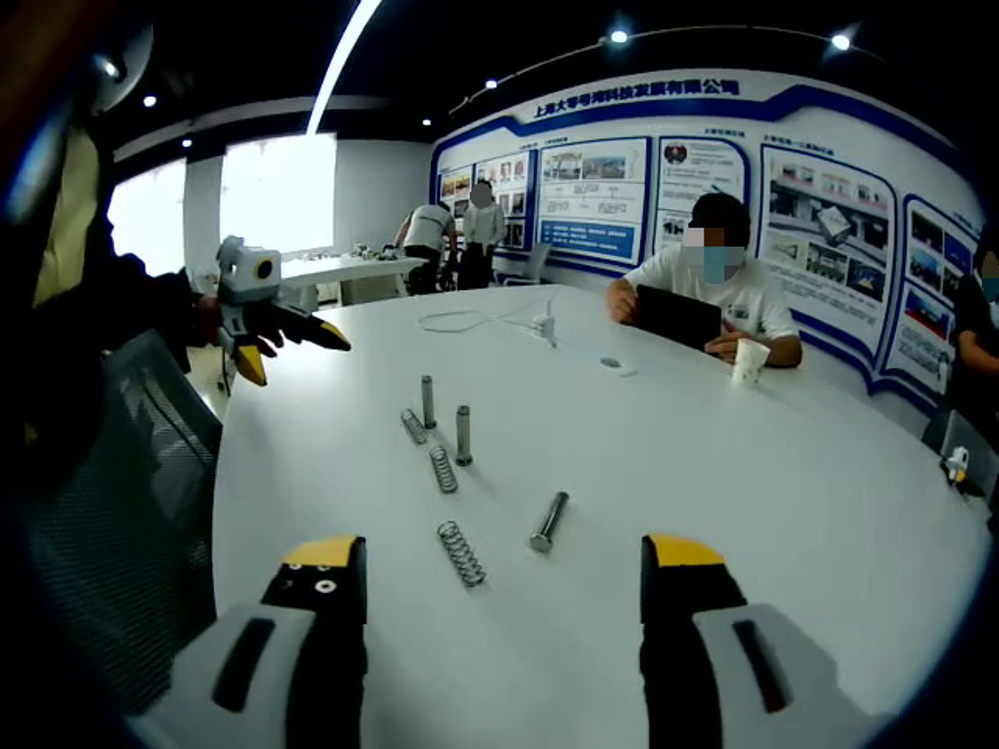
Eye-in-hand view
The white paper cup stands 7.8 cm high.
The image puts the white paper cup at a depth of 48.8 cm.
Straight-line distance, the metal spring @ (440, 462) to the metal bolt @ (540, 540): 12.5 cm.
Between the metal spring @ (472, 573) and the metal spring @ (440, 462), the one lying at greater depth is the metal spring @ (440, 462).
